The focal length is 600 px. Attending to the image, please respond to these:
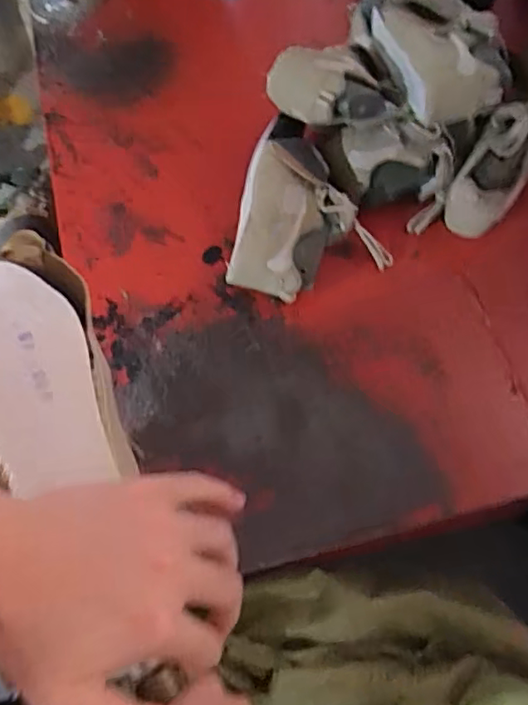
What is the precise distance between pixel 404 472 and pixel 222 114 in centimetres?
56.5

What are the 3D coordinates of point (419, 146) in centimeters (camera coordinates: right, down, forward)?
(21.2, -28.0, 81.9)

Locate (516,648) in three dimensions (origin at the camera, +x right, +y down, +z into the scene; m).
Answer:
(0.339, 0.397, 0.808)

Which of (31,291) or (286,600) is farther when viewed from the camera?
(286,600)

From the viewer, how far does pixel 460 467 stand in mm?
708

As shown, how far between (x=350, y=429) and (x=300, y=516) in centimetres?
12.2

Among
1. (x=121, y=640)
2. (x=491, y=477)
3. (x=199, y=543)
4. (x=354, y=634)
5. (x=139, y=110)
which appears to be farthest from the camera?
(x=139, y=110)

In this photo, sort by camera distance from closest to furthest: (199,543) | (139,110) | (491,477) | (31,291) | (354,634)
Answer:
(199,543)
(31,291)
(491,477)
(354,634)
(139,110)

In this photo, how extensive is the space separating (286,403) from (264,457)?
74 mm

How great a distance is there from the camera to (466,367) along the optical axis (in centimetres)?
75.4

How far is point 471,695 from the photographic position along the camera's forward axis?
0.785 metres

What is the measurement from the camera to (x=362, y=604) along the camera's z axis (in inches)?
30.67

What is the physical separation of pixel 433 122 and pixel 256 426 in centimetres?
45.8

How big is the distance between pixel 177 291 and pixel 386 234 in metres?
0.302

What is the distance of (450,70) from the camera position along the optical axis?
697mm

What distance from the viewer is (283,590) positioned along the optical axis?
2.568 feet

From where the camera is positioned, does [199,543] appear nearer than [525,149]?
Yes

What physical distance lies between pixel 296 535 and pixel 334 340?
24.3cm

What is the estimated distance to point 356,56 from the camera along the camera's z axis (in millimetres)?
828

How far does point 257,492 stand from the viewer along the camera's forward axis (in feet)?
2.196

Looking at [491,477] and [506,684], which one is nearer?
[491,477]

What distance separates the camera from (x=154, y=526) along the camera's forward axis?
30.5 centimetres

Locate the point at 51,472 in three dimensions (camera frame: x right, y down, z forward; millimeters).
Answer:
(-120, 67, 340)
